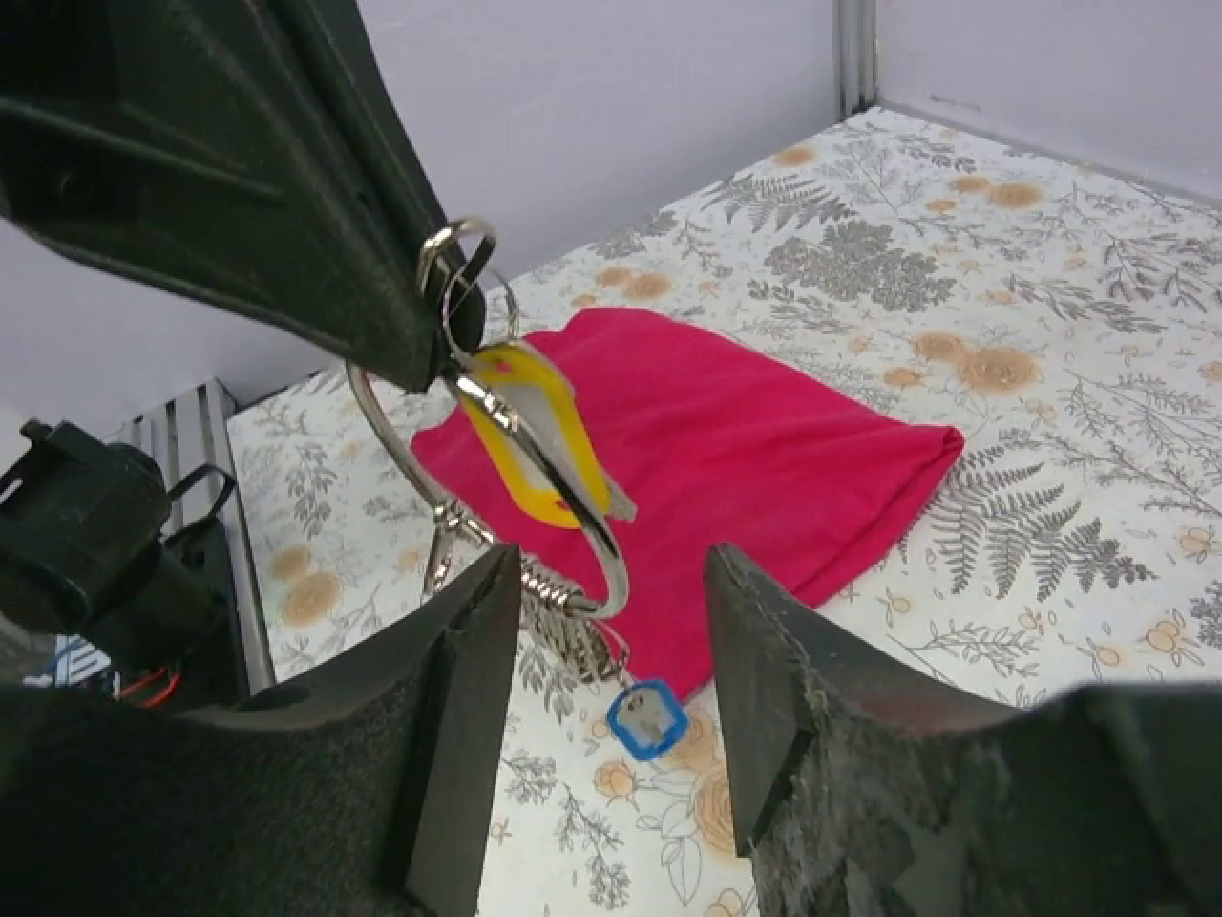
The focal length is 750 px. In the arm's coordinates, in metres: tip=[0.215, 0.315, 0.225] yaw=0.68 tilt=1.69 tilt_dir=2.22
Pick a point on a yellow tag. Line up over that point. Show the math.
Yellow tag: at (510, 367)
Spot straight below the gripper: (614, 560)
Gap right in the image: about -0.008 m
Gap up in the image: about 0.009 m
Image right, in the arm's axes = (cos(yaw), sin(yaw)) = (cos(0.68), sin(0.68)) = (0.778, 0.629)
Image up, in the arm's axes = (-sin(yaw), cos(yaw)) = (-0.629, 0.778)
Move = gap right * image right + gap up * image up = -0.008 * (0.778, 0.629) + 0.009 * (-0.629, 0.778) = (-0.012, 0.002) m
New position = tip + move = (0.215, 0.315) + (-0.012, 0.002) = (0.203, 0.317) m
Length of the move = sqrt((-0.012)^2 + 0.002^2) = 0.012 m
Lined up before the move (within 0.02 m)? 0.012 < 0.02, so yes
